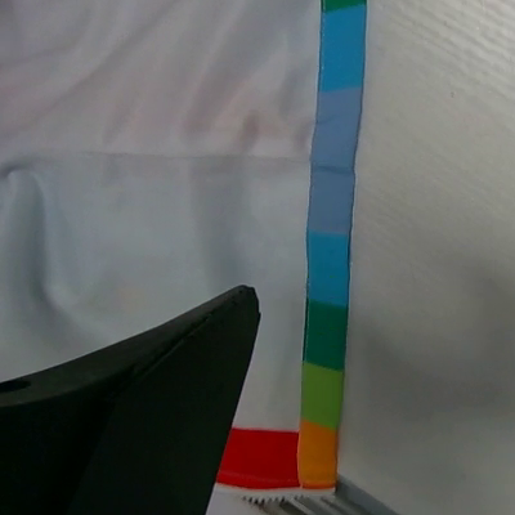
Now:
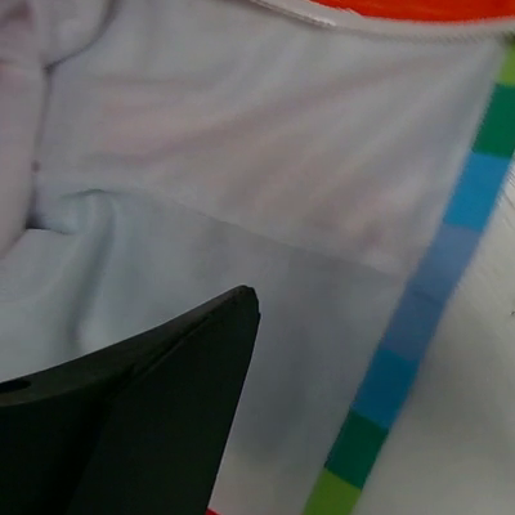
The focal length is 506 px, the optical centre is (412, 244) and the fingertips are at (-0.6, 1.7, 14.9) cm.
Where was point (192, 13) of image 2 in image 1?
out of view
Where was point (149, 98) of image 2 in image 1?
[31, 73]
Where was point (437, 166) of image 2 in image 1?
[297, 41]
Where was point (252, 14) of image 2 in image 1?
out of view
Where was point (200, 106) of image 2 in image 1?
[75, 64]
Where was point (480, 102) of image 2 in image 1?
out of view
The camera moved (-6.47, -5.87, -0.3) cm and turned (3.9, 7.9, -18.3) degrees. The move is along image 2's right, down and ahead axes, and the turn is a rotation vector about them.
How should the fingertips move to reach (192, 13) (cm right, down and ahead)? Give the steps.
Match in image 1: out of view, so can't triangulate
Depth ≈ 23.0 cm
Right of the camera = (x - centre x) · depth / focal length = (192 - 412) · 23.0 / 506 = -10.0 cm
Down from the camera = (y - centre y) · depth / focal length = (13 - 244) · 23.0 / 506 = -10.5 cm
From the fingertips = (right, down, depth) - fingertips = (-10.0, -10.5, 23.0) - (-0.6, 1.7, 14.9) = (-9.4, -12.2, 8.1) cm
Is that point where the fingertips would close? no
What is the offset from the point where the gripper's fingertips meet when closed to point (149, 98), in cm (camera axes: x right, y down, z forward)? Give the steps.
Match in image 1: (31, 73)
Lens distortion: small
Corrected for the turn = (31, 73) rotated by (-3.9, -7.9, 18.3) degrees = (2, -37)
Parallax in x = 2 - 149 = -147 px
Pixels from centre = 2 - 412 = -410 px
Depth = (focal length · move right - pixels from centre · move ahead) / parallax = (506 · (-6.47) - (-410) · (-0.3)) / (-147) = (-3273.82 - 123) / (-147) = -3396.82 / (-147) = 23.1 cm
Right of the camera ≈ -12.1 cm
Down from the camera ≈ -6.8 cm
From the fingertips = (right, down, depth) - fingertips = (-12.1, -6.8, 23.1) - (-0.6, 1.7, 14.9) = (-11.5, -8.5, 8.2) cm
Is that point where the fingertips would close? no
